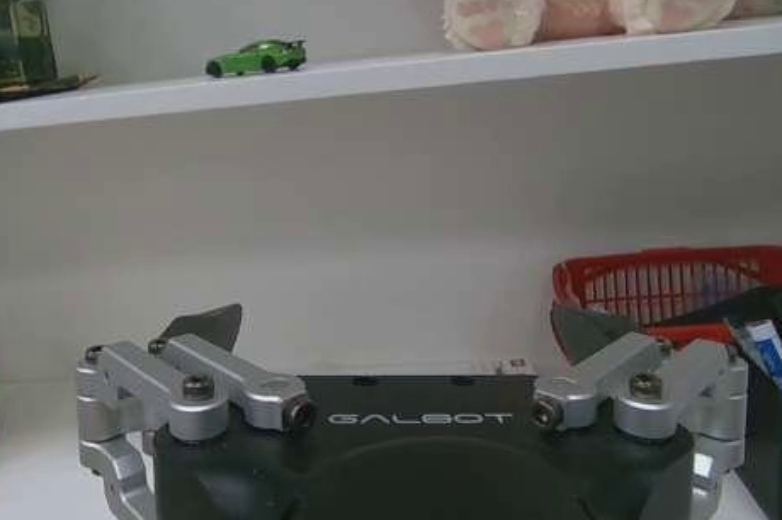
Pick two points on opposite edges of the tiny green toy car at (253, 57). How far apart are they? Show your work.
Physical size ≈ 7.9 cm
Edge pixels: (207, 63), (305, 52)
Size in pixels = √((305 - 207)² + (63 - 52)²) = 99 px
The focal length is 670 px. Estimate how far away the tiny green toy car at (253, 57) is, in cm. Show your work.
Depth = focal length · physical size / size in pixels = 670 · 7.9 / 99 = 53.5 cm
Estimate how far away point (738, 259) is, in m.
0.673
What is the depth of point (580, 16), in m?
0.520
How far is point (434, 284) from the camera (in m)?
0.726
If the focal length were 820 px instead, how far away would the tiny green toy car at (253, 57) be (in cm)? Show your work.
Depth = focal length · physical size / size in pixels = 820 · 7.9 / 99 = 65.4 cm
